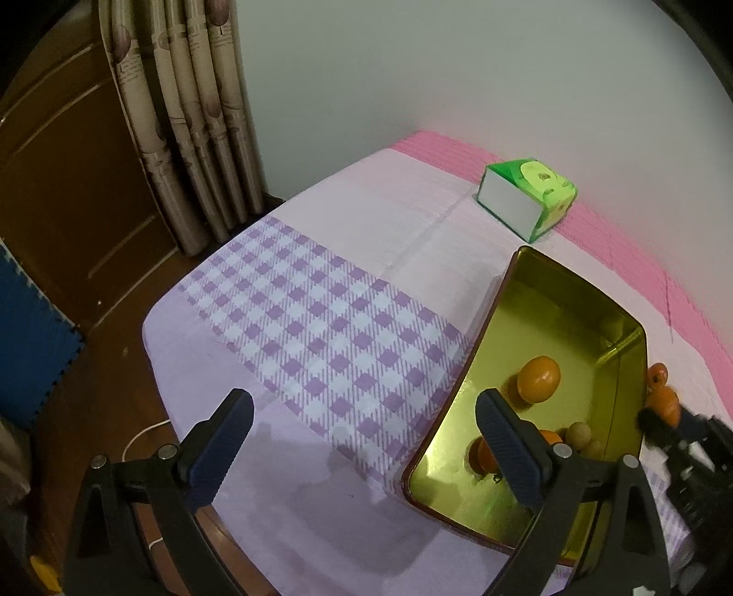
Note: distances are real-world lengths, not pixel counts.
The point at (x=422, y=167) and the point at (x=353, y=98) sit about 32.3 centimetres from each other.
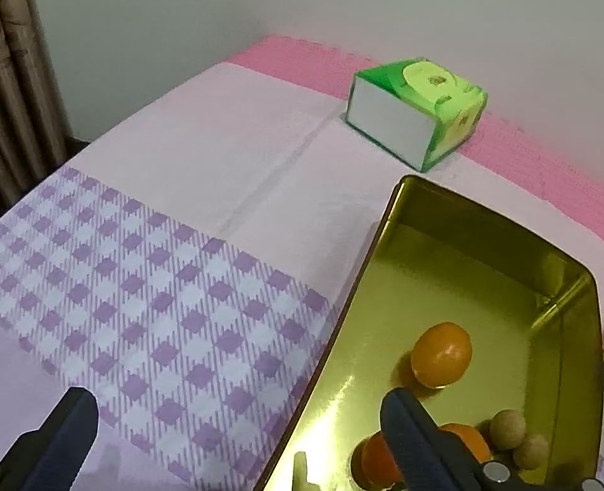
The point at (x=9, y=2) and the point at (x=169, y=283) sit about 90.0 centimetres from each other.
